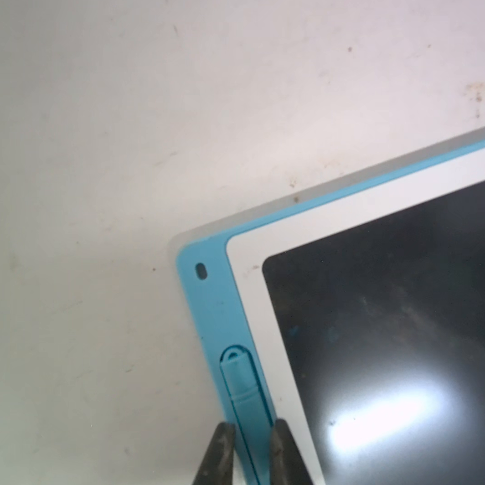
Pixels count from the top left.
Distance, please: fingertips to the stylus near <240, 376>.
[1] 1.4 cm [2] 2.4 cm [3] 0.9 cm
2

